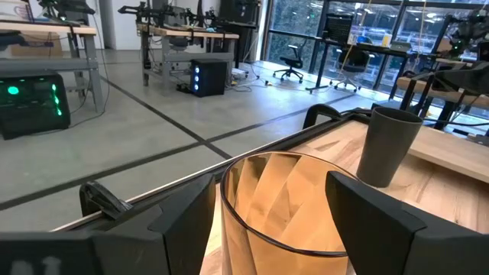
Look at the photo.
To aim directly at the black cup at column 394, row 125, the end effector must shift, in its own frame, down.
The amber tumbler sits 16.7 cm from the camera.
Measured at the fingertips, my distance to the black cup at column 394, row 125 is 35.8 cm.
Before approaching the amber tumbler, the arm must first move 2.9 cm right and 6.4 cm down.
